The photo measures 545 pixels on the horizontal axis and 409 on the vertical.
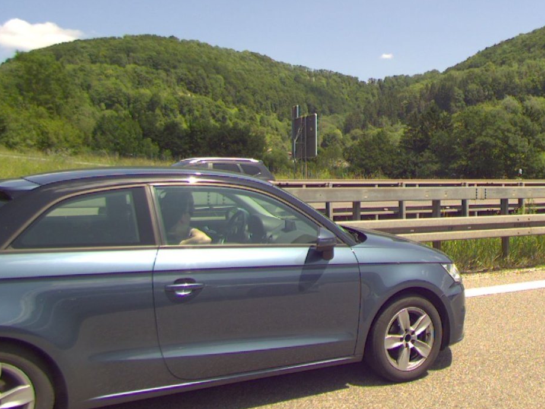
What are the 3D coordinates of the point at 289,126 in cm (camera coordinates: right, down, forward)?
(96, -397, 3079)

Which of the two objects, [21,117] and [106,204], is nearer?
[106,204]

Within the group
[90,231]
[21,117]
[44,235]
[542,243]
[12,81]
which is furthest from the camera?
[12,81]

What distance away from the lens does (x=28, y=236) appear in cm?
311

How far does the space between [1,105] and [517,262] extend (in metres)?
59.4

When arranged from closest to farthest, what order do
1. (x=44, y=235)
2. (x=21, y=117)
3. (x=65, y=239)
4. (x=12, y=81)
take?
(x=44, y=235) → (x=65, y=239) → (x=21, y=117) → (x=12, y=81)

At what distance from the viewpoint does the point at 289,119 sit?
30.8m

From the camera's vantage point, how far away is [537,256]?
354 inches

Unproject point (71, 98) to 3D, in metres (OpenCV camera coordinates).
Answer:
(-21.80, -11.44, 67.78)

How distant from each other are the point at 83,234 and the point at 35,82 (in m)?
69.8

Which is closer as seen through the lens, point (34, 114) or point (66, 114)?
point (34, 114)

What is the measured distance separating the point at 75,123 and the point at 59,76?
5.21 m

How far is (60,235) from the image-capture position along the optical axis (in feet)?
11.5

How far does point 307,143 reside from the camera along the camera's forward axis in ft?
94.5

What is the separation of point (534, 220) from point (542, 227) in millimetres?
168

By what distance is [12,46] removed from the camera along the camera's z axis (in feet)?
215

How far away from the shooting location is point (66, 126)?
65.7 m

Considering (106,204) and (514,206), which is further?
(514,206)

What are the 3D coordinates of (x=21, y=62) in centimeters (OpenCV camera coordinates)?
(-2635, -1478, 6608)

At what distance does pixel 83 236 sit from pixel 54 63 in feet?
234

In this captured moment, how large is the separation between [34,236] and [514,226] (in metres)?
7.04

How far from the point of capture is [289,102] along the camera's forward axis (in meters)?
30.8

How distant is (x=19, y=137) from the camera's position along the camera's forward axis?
5951cm
